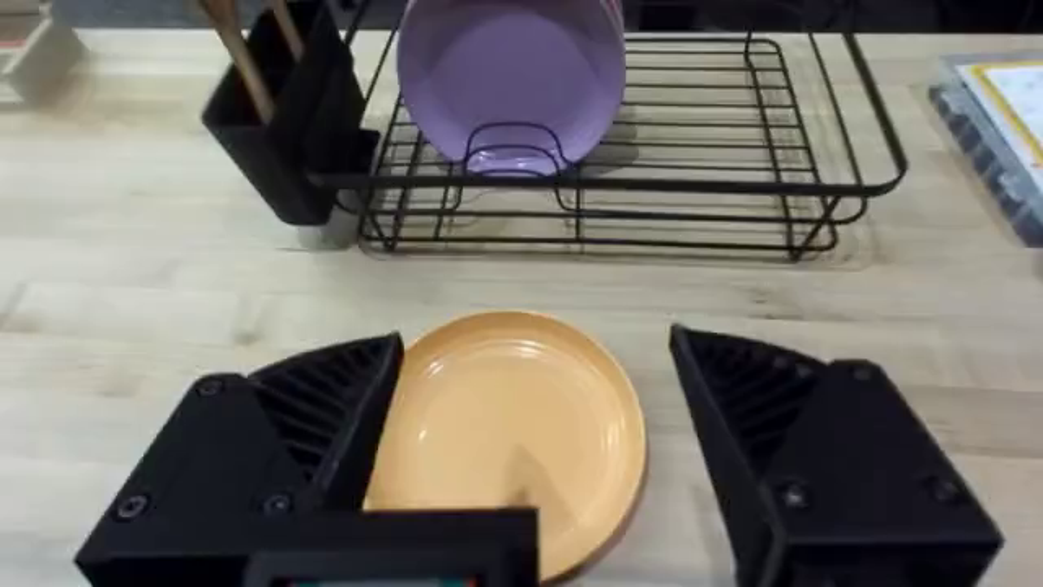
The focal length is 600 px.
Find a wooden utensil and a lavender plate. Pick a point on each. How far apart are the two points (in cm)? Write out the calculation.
Wooden utensil: at (230, 26), depth ≈ 41.1 cm
Lavender plate: at (512, 64), depth ≈ 46.8 cm
Difference in the image plane ≈ 19.3 cm
Depth difference = 46.8 − 41.1 = 5.7 cm
Straight-line distance = √(difference in the image plane² + depth difference²) = √(19.3² + 5.7²) = 20.1 cm
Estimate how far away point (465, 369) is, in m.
0.41
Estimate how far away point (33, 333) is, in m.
0.45
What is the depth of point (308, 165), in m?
0.42
